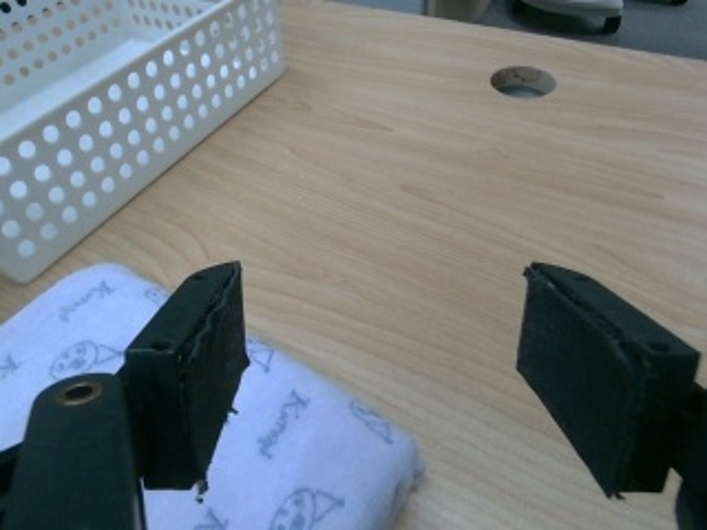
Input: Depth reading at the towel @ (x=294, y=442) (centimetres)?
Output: 17.6
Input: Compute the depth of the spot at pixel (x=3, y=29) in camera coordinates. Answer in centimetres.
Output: 37.9
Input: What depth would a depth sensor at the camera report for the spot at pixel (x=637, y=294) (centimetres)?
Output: 24.2
